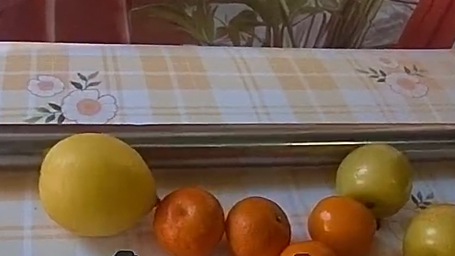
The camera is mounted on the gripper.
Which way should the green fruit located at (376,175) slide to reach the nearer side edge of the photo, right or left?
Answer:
right
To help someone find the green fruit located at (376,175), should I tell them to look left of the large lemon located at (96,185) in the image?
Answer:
no
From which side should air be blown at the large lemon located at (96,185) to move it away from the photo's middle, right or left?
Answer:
right
